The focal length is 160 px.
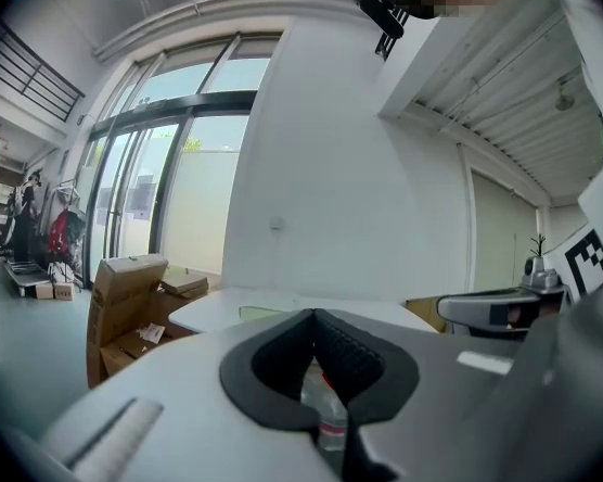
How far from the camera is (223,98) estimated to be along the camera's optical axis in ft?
4.795

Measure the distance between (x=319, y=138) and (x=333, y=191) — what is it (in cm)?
49.2

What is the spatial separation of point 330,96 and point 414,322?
1.940 metres

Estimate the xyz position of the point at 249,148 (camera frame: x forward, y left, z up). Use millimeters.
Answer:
(1190, 431, 748)

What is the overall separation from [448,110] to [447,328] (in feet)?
7.590

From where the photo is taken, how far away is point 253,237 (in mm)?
1179

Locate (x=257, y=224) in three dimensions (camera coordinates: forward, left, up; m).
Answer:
(1.182, 0.324, 0.122)

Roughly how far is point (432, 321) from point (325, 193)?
1471 millimetres

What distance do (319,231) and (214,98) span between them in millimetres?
2076

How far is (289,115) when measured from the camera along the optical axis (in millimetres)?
1215

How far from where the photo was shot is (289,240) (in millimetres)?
1184

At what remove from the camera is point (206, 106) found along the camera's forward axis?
149.1 cm

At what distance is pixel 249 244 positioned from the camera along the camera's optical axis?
1175 mm

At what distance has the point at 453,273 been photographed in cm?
120.8

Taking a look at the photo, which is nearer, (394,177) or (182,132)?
(394,177)

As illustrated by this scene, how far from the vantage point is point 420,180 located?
1.224m

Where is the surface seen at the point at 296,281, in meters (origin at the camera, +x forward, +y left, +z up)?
(1.174, 0.037, -0.296)

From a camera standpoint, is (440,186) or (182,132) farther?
(182,132)

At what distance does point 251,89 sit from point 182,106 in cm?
91.7

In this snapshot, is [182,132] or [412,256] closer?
[412,256]

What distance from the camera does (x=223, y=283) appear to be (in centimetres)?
115.2
